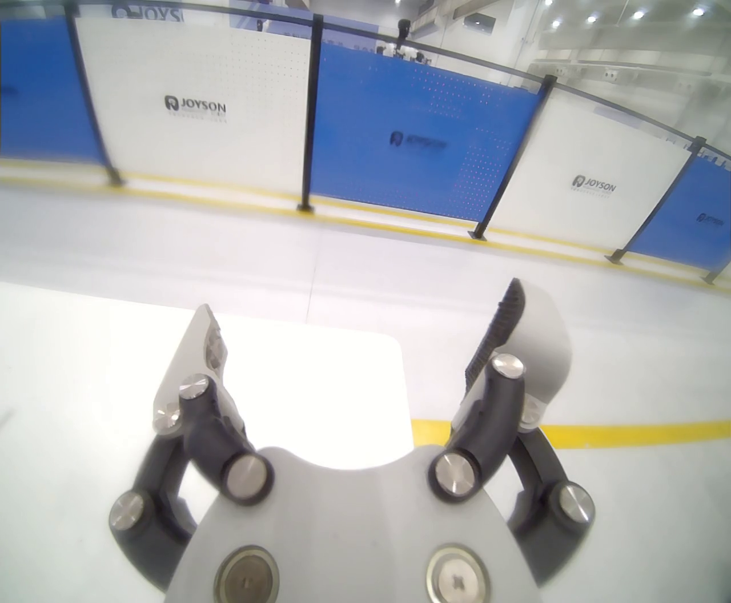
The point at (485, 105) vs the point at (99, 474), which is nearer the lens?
the point at (99, 474)

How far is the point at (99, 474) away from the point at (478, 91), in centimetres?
about 222 centimetres

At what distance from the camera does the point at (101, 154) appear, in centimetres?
about 181 centimetres

